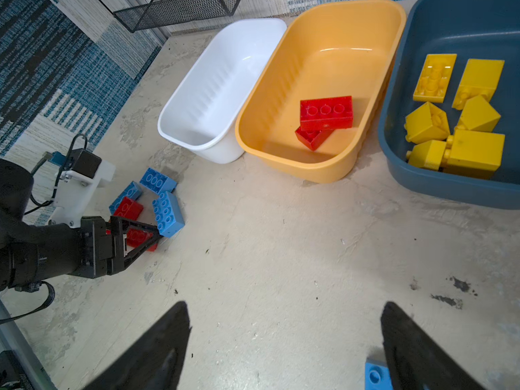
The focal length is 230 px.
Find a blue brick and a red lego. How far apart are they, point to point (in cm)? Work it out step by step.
Blue brick: pixel (170, 223), depth ~ 34.1 cm
Red lego: pixel (328, 113), depth ~ 27.5 cm
Gap in the image plane ~ 26.0 cm
Depth gap = 34.1 - 27.5 = 6.6 cm
Straight-line distance = sqrt(gap in the image plane**2 + depth gap**2) = sqrt(26.0**2 + 6.6**2) = 26.8 cm
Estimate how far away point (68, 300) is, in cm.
38.5
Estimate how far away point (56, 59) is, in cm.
52.4
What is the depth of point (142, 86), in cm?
60.1
